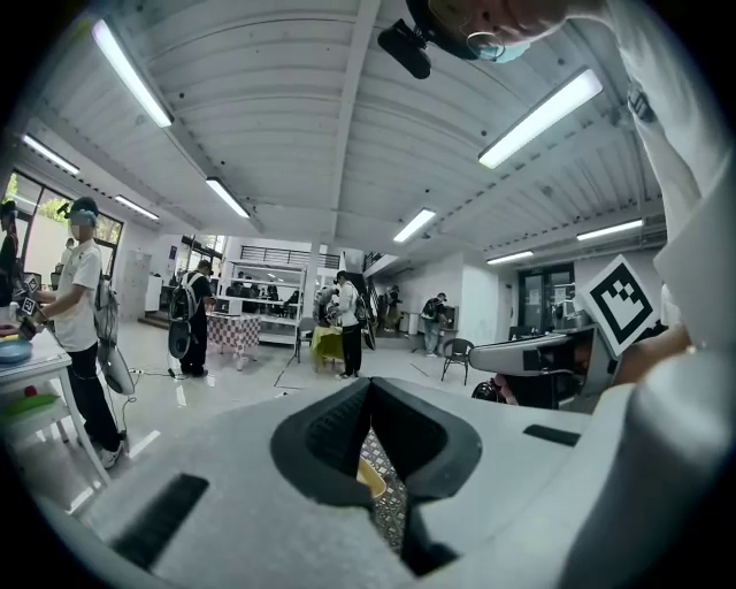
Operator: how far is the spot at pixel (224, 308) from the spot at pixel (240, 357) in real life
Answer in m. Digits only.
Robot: 0.81
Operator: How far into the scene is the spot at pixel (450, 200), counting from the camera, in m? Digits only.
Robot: 2.42
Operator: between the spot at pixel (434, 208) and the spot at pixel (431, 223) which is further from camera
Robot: spot at pixel (431, 223)
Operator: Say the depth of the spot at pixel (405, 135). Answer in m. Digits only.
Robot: 1.39
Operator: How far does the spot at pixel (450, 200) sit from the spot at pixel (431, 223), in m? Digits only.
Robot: 0.88
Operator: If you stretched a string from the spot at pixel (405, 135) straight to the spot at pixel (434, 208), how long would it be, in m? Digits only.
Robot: 1.55
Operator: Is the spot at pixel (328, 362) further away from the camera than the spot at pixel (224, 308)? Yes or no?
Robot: yes
